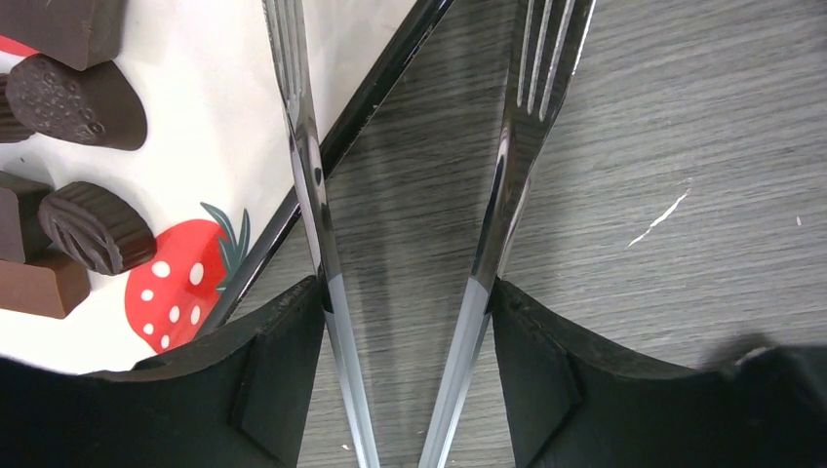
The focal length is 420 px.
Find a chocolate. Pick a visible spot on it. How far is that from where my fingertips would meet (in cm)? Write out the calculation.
Where the fingertips would meet: pixel (406, 287), depth ~ 14.9 cm
Chocolate: pixel (93, 224), depth ~ 13.8 cm
Forward = object depth - fingertip depth = 13.8 - 14.9 = -1.1 cm
Right of the fingertips ~ -10.4 cm
Down from the fingertips ~ -2.2 cm
Straight-line distance = sqrt(forward**2 + right**2 + down**2) = sqrt((-1.1)**2 + (-10.4)**2 + (-2.2)**2) = 10.7 cm
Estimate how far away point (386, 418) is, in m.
0.182
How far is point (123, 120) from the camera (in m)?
0.130
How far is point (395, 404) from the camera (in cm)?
17.9
